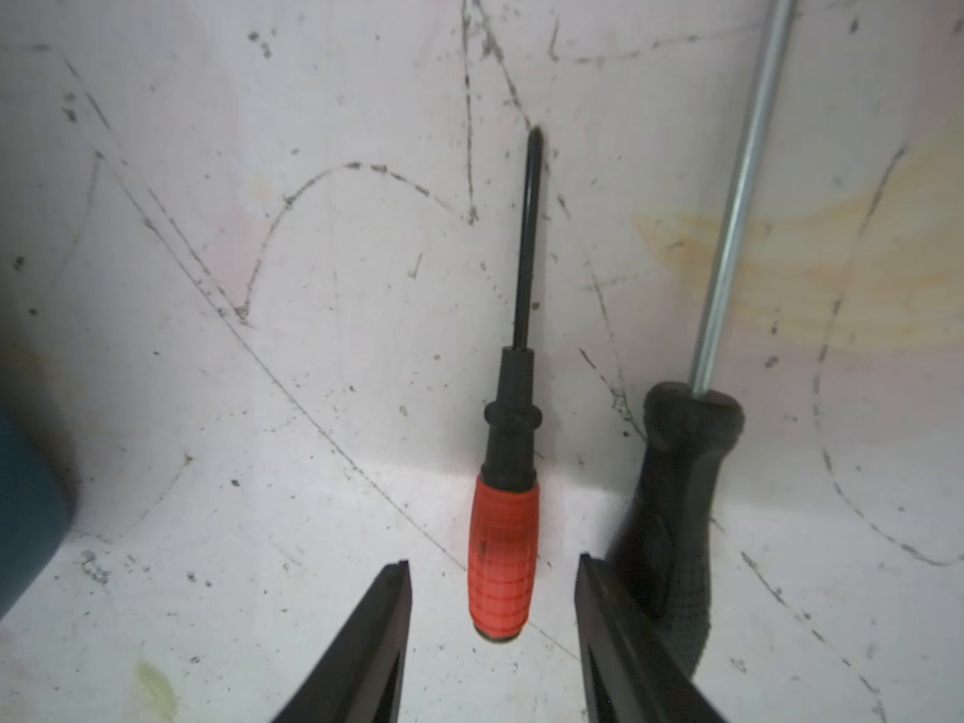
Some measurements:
(1) How far ahead of the fingertips is the red-handled screwdriver near (505,549), measured along the gripper's pointing direction, in m?
Solution: It's 0.009 metres.
(2) how far is the black-handled screwdriver near (676,501) away from the gripper tips
I need it in m.
Solution: Approximately 0.047 metres.
(3) Please report the left/right offset of the red-handled screwdriver near (505,549) from the gripper. I need it in m.
Solution: 0.003 metres right, approximately.
